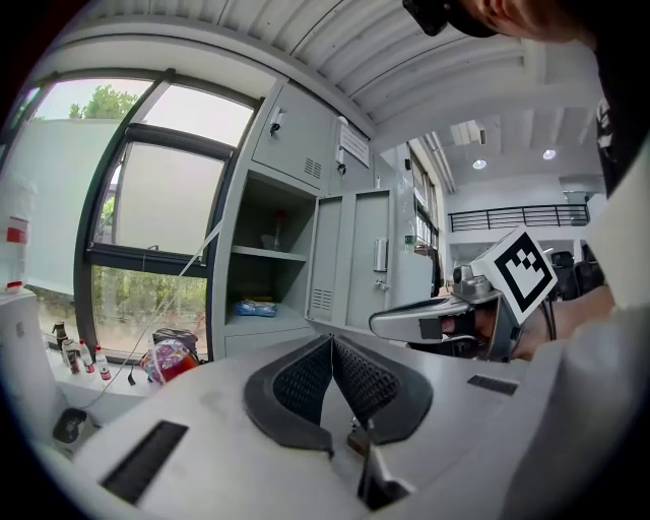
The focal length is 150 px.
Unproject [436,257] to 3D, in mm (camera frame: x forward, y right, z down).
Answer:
(2306, 1870, -29)

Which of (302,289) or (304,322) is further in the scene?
(302,289)

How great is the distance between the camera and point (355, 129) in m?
1.42

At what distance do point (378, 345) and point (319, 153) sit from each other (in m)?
0.63

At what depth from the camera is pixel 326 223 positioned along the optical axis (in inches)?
19.62

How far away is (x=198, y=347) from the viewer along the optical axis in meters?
0.78

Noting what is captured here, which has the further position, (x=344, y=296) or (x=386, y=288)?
(x=344, y=296)

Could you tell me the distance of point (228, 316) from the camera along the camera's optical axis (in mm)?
395

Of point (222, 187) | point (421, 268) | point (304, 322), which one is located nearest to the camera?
point (304, 322)

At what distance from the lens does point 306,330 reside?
0.48 meters

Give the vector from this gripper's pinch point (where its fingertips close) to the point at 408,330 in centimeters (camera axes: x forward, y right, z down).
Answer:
(1.8, 6.9, 1.4)

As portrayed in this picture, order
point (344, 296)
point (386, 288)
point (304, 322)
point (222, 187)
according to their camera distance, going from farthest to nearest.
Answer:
point (222, 187), point (304, 322), point (344, 296), point (386, 288)

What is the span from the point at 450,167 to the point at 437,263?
193.31 inches

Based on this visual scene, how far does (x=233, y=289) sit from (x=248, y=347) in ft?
1.36

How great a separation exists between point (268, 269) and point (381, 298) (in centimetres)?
62.1

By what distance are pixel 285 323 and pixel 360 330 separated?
22.1 centimetres

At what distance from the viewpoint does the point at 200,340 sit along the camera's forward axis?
795 millimetres

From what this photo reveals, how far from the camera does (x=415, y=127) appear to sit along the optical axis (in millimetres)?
1178

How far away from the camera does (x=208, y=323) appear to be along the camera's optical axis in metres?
0.79

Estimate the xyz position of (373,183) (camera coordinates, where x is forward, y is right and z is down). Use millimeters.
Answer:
(751, 247, -405)

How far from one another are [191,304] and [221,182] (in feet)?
2.76

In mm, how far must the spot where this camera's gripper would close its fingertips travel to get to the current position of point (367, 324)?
329

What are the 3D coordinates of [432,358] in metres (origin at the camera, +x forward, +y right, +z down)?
(0.062, 0.055, 0.051)

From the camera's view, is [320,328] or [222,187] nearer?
[320,328]

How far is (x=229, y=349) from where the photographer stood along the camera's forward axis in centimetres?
32.8

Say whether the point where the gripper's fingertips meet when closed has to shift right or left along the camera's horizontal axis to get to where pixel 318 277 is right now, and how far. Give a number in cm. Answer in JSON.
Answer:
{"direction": "left", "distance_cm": 3.5}

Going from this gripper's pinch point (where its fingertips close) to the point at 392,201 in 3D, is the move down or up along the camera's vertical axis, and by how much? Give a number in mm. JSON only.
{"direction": "up", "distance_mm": 215}
